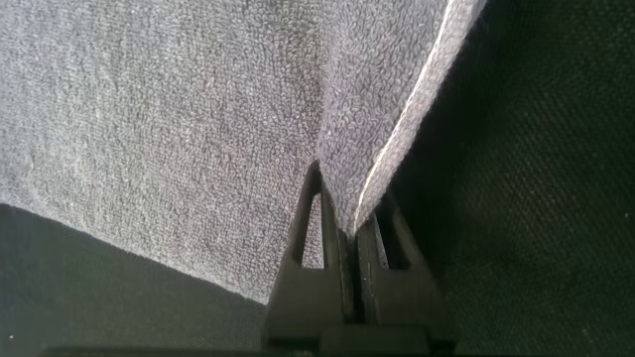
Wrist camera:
1. how far away is the grey towel at (x=179, y=129) from the camera in this shot
[A] 0.142 meters [B] 0.070 meters
A
2. How far away does pixel (x=141, y=180) sit from the point where this was shot?
[A] 0.072 meters [B] 0.157 meters
B
3. How far off is pixel (x=488, y=164) from the grey towel at (x=179, y=129)?
[A] 0.287 meters [B] 0.125 meters [C] 0.190 meters
B
4. For this image, is the camera closer to pixel (x=80, y=264) or not, when compared with pixel (x=488, y=164)?
[A] No [B] Yes
A
